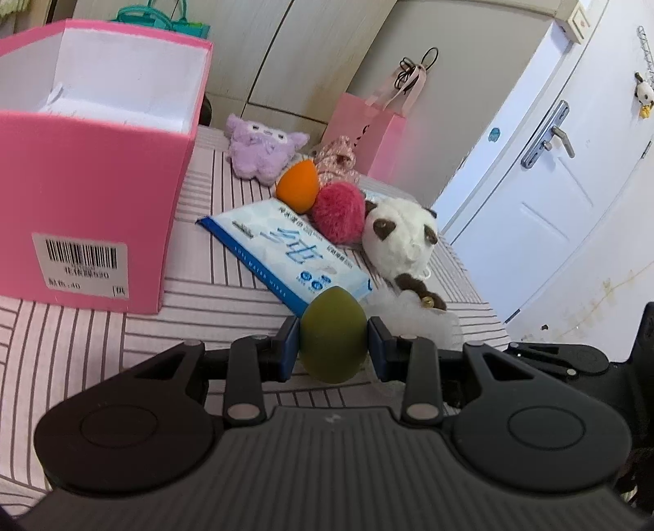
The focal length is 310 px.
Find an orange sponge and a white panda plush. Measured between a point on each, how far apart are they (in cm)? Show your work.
Orange sponge: at (298, 187), depth ≈ 27.1 cm
White panda plush: at (400, 231), depth ≈ 25.0 cm
Gap across the image ≈ 9.7 cm
Depth gap = 27.1 - 25.0 = 2.1 cm
Total distance = √(gap across the image² + depth gap²) = √(9.7² + 2.1²) = 9.9 cm
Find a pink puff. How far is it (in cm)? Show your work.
Pixel: (339, 207)
Opposite edges: (338, 181), (338, 243)
Size in pixels = 243 - 181 = 62 px
Actual size ≈ 5.6 cm
Depth = focal length · actual size / size in pixels = 310 · 5.6 / 62 = 28.0 cm
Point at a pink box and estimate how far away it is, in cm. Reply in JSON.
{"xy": [101, 104], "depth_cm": 25.8}
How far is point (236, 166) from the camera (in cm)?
28.8
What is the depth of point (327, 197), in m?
0.271
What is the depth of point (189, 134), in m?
0.090
